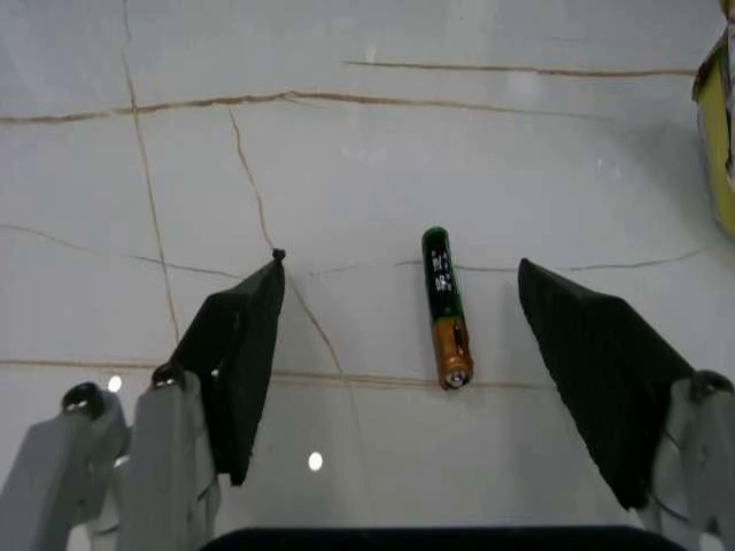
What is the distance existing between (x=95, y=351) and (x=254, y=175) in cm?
7.5

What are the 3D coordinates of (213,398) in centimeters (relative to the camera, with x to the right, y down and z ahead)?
(-3.4, 2.0, 8.3)

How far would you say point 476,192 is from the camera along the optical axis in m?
0.150

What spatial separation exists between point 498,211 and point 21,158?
0.209 m

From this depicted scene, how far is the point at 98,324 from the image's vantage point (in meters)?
0.120

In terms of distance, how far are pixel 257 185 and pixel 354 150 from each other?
0.142 feet

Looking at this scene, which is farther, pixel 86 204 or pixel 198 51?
pixel 198 51

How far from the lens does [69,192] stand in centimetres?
15.2

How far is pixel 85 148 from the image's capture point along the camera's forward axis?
0.167 meters

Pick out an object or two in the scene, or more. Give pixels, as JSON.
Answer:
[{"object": "small battery", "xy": [445, 308]}]

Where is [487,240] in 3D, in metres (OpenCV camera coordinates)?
(0.046, -0.010, 0.138)

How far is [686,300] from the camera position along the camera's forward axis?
0.124 meters

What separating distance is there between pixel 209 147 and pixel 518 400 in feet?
0.484

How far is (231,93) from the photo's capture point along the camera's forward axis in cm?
18.8

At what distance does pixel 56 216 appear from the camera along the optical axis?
14.5cm

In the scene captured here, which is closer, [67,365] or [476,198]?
[67,365]

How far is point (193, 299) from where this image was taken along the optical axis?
0.126 meters

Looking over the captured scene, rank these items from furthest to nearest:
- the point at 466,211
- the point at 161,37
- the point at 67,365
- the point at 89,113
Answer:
1. the point at 161,37
2. the point at 89,113
3. the point at 466,211
4. the point at 67,365
